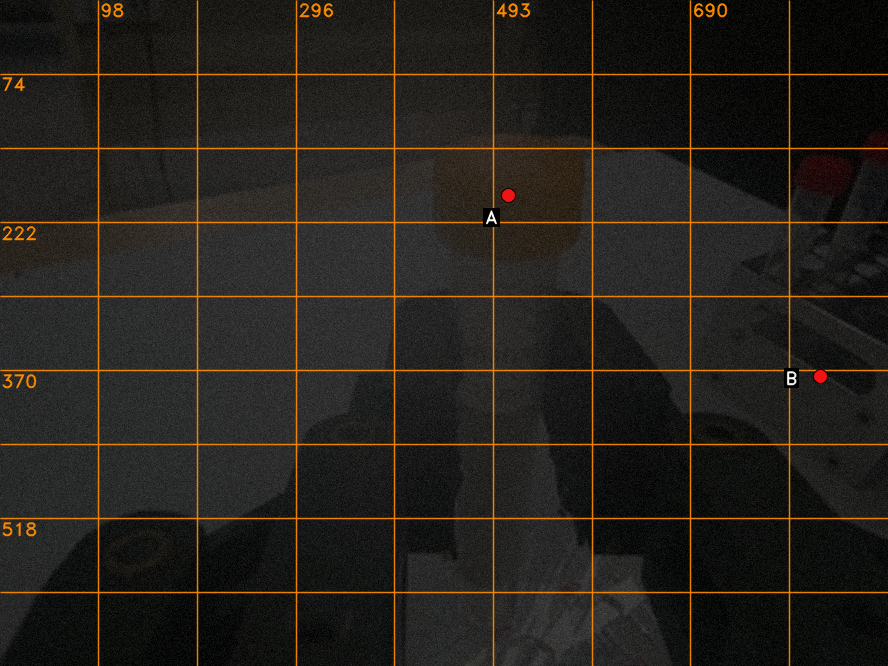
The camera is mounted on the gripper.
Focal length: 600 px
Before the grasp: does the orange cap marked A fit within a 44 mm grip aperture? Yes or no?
Yes

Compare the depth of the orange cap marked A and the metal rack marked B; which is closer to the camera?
The orange cap is nearer the lens.

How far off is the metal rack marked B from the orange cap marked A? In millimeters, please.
roughly 289 mm

